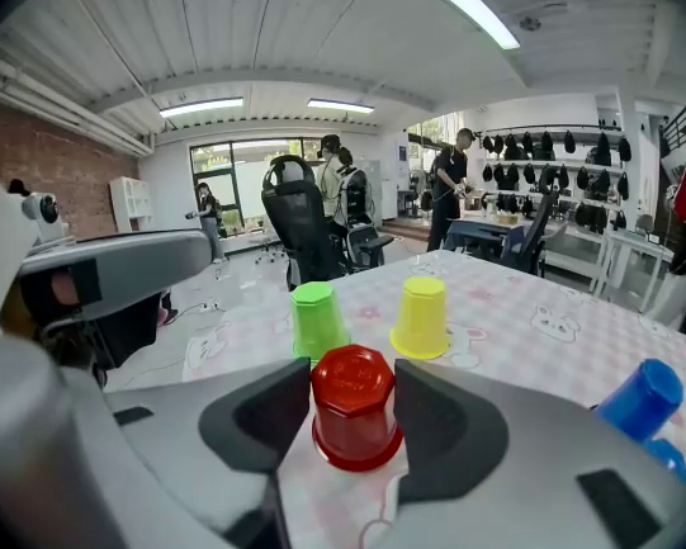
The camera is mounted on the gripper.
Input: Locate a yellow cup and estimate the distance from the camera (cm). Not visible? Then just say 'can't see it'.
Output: column 422, row 316, 18 centimetres
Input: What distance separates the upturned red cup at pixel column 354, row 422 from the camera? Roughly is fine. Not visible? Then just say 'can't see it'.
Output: Looking through the camera, the upturned red cup at pixel column 354, row 422 is about 8 centimetres away.
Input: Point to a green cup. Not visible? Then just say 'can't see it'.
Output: column 316, row 318
